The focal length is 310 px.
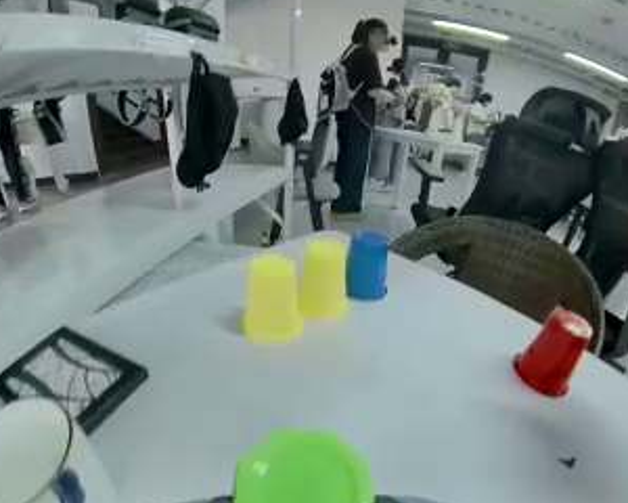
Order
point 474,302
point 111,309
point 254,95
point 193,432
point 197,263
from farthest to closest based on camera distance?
point 254,95 > point 197,263 > point 474,302 > point 111,309 > point 193,432

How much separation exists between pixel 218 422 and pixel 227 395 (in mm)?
31

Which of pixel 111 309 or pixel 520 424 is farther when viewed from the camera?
pixel 111 309

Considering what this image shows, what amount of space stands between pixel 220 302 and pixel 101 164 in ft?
12.123

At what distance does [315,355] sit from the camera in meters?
0.317

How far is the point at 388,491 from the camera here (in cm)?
18.3

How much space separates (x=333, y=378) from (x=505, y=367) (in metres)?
0.205

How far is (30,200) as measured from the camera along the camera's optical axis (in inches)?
94.61

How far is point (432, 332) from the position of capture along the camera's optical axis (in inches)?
14.45

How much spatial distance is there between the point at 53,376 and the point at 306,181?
1.563 m

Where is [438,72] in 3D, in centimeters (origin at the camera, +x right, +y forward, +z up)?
(194.3, 486.5, 293.0)

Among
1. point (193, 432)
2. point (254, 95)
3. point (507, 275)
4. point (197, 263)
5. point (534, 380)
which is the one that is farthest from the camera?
point (254, 95)

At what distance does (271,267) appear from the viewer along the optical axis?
326 mm

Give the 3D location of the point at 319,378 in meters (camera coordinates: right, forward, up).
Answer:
(0.006, 0.287, -0.121)

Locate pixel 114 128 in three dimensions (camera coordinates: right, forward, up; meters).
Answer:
(-2.218, 3.310, 1.512)

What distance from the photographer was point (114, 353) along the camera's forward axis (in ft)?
0.921

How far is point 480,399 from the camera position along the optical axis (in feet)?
0.893

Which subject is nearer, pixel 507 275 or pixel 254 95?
pixel 507 275

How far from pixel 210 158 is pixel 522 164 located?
932 millimetres

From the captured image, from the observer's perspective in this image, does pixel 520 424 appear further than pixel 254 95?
No

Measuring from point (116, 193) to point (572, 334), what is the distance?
121.0 centimetres

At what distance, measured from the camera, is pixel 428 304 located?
0.421 meters

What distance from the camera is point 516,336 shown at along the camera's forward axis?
36.9 cm
